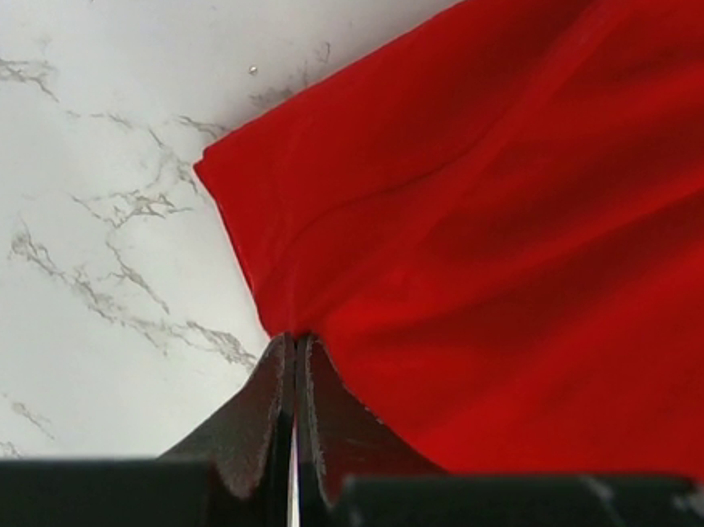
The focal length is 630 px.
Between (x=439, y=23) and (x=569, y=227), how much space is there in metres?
0.077

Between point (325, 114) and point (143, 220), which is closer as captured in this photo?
point (325, 114)

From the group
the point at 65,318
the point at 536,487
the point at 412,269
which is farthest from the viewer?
the point at 65,318

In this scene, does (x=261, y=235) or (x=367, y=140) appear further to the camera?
(x=261, y=235)

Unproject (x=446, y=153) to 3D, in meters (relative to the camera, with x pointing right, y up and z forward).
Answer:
(0.030, 0.036, 0.210)

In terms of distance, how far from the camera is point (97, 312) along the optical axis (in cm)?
26.1

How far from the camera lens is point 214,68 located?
0.217m

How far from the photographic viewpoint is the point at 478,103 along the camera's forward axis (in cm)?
20.4

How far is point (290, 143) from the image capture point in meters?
0.215

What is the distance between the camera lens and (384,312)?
22.4 centimetres

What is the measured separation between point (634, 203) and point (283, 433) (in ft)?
0.516

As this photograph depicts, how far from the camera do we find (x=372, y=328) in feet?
0.743

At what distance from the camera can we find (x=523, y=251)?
0.703 ft

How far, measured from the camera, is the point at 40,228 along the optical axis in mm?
252

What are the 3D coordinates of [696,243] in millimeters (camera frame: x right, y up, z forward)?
(108, 6, 206)

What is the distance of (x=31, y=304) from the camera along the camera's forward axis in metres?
0.266

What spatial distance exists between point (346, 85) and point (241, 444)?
0.484 ft

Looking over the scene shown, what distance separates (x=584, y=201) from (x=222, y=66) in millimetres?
129

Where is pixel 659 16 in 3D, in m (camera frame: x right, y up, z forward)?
(0.089, 0.072, 0.190)

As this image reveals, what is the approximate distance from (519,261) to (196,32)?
13.5cm

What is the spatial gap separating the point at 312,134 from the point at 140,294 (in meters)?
0.102

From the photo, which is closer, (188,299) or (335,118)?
(335,118)

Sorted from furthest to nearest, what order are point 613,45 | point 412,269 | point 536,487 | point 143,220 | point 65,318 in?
point 65,318
point 143,220
point 412,269
point 613,45
point 536,487
